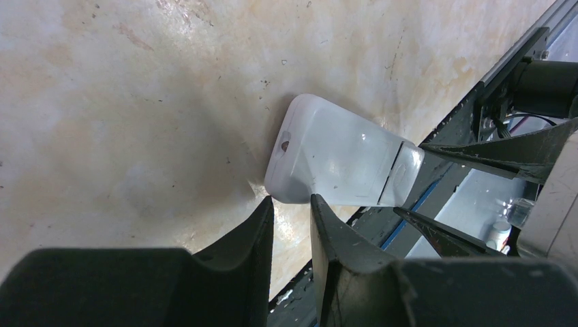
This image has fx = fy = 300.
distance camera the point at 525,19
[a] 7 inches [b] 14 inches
b
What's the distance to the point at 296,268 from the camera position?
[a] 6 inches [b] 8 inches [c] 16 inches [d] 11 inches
b
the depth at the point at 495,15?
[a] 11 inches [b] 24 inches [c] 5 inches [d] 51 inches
a
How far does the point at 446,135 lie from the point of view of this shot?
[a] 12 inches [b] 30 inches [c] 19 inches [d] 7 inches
a
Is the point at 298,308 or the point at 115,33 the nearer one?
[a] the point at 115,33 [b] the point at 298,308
a
